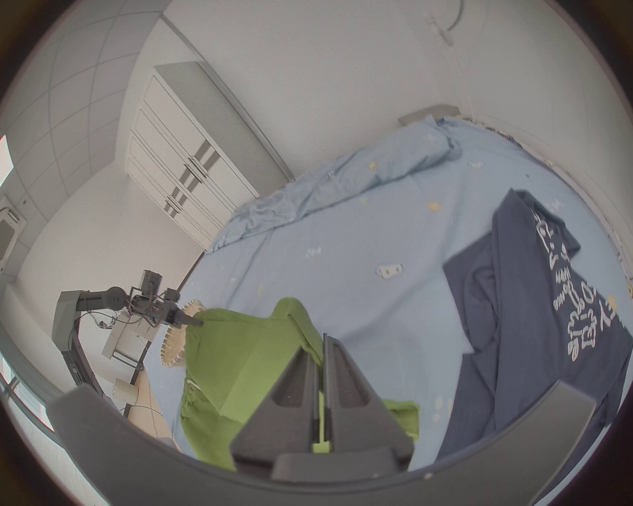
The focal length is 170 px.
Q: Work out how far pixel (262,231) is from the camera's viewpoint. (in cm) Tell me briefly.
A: The distance from the camera to pixel (262,231) is 81.2 cm.
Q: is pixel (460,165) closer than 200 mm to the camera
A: Nope
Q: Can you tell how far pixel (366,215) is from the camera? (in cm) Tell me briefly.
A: Looking through the camera, pixel (366,215) is about 46.6 cm away.
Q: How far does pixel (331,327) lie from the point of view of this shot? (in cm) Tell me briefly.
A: The z-distance from the camera to pixel (331,327) is 30.3 cm.
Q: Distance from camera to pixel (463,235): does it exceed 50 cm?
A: Nope
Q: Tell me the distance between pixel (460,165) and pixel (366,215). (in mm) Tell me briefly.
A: The Euclidean distance from pixel (460,165) to pixel (366,215) measures 337 mm.
